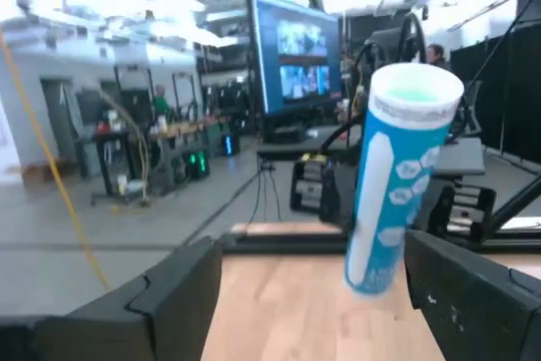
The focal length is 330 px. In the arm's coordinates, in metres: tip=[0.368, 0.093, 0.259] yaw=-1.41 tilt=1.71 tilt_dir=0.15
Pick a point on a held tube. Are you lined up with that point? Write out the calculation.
Held tube: at (397, 171)
Spot straight below the gripper: below the image
Error right in the image ≈ 0.060 m
Error up in the image ≈ 0.092 m
Image right, in the arm's axes = (cos(yaw), sin(yaw)) = (cos(-1.41), sin(-1.41)) = (0.160, -0.987)
Image up, in the arm's axes = (-sin(yaw), cos(yaw)) = (0.987, 0.160)
Move = error right × image right + error up × image up = 0.060 × (0.160, -0.987) + 0.092 × (0.987, 0.160) = (0.100, -0.044) m
Goal = tip + move = (0.368, 0.093) + (0.100, -0.044) = (0.468, 0.049) m
Length of the move = √(0.100² + (-0.044)²) = 0.109 m
Lined up (within 0.02 m)? 0.109 ≥ 0.02, so no
